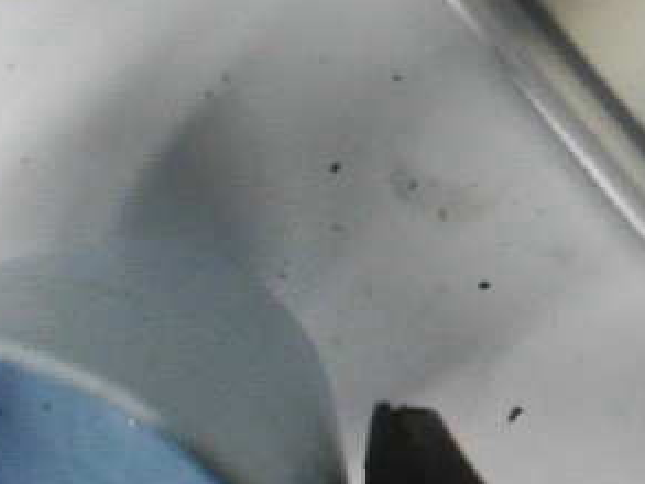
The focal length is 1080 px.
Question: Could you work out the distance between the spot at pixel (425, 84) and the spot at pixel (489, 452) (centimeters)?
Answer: They're about 6.1cm apart.

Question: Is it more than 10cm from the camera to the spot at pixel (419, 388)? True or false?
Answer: true

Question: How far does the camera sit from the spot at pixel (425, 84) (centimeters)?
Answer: Close to 16.5cm.

